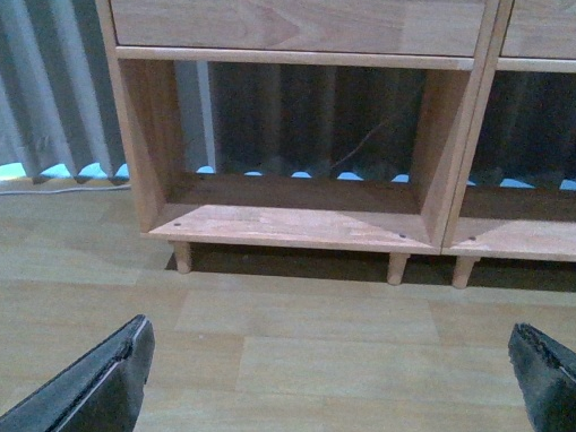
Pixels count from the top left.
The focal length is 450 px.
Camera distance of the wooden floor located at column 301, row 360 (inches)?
roughly 30.2 in
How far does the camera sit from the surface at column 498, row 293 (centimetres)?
roughly 91.3 cm
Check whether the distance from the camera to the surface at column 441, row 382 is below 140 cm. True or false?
true
